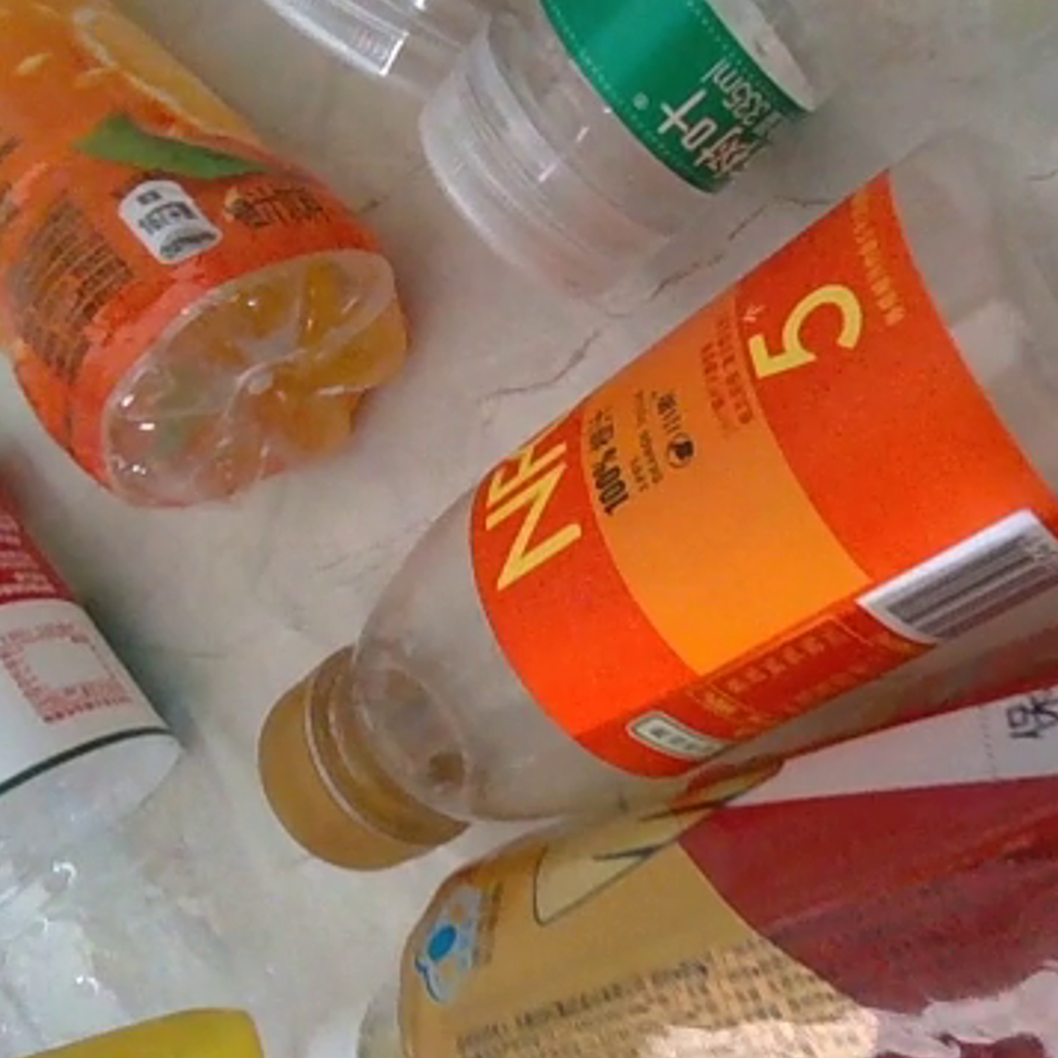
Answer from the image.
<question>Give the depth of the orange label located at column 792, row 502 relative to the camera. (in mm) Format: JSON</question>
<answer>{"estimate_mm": 138}</answer>
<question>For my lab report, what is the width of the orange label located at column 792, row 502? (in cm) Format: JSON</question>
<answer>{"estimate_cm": 5.2}</answer>
